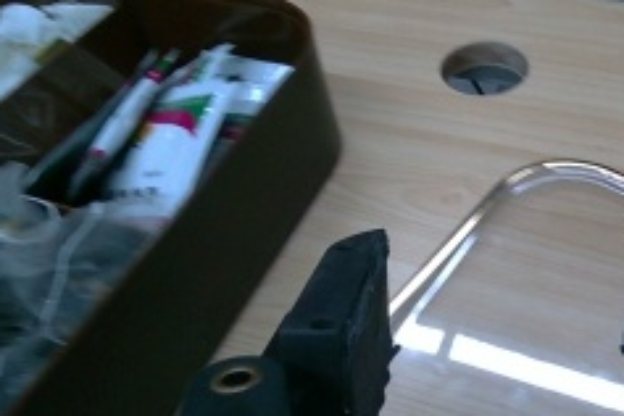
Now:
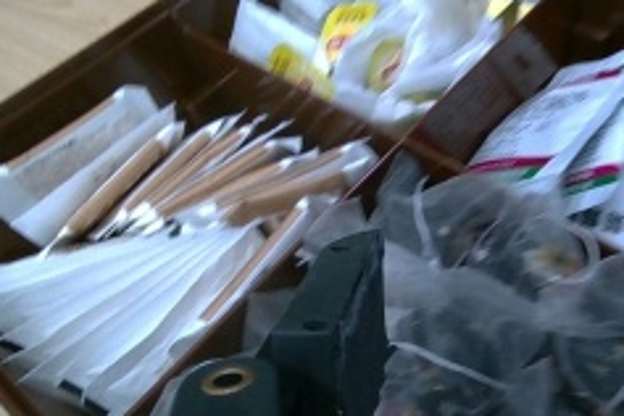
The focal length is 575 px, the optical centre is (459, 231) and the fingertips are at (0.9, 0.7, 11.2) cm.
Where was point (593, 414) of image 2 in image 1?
[23, 332]
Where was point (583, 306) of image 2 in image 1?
[28, 256]
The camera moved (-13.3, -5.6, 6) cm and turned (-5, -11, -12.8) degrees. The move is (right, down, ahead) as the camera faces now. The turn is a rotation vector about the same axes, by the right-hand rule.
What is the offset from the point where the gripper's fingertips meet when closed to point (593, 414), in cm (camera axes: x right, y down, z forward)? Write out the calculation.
In image 1: (23, 332)
Lens distortion: small
Without the rotation = (23, 332) rotated by (5, 11, 12.8) degrees = (173, 197)
Shift in x = 173 - 593 = -420 px
Pixels from centre = 173 - 459 = -286 px
Depth = (focal length * move right - pixels from centre * move ahead) / shift = (575 * (-13.3) - (-286) * 6) / (-420) = (-7647.5 - (-1716)) / (-420) = -5931.5 / (-420) = 14.1 cm
Right of the camera = (x - centre x) * depth / focal length = (593 - 459) * 14.1 / 575 = 3.3 cm
Down from the camera = (y - centre y) * depth / focal length = (414 - 231) * 14.1 / 575 = 4.5 cm
Offset = (right, down, depth) - fingertips = (3.3, 4.5, 14.1) - (0.9, 0.7, 11.2) = (2.4, 3.8, 2.9) cm
If I closed now, would that point be between the fingertips? no
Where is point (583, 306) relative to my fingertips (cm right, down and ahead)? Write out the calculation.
In image 1: (28, 256)
Lens distortion: small
Without the rotation = (28, 256) rotated by (5, 11, 12.8) degrees = (187, 131)
Shift in x = 187 - 583 = -396 px
Pixels from centre = 187 - 459 = -272 px
Depth = (focal length * move right - pixels from centre * move ahead) / shift = (575 * (-13.3) - (-272) * 6) / (-396) = (-7647.5 - (-1632)) / (-396) = -6015.5 / (-396) = 15.2 cm
Right of the camera = (x - centre x) * depth / focal length = (583 - 459) * 15.2 / 575 = 3.3 cm
Down from the camera = (y - centre y) * depth / focal length = (306 - 231) * 15.2 / 575 = 2.0 cm
Offset = (right, down, depth) - fingertips = (3.3, 2.0, 15.2) - (0.9, 0.7, 11.2) = (2.4, 1.3, 4.0) cm
If I closed now, would that point be between the fingertips? no
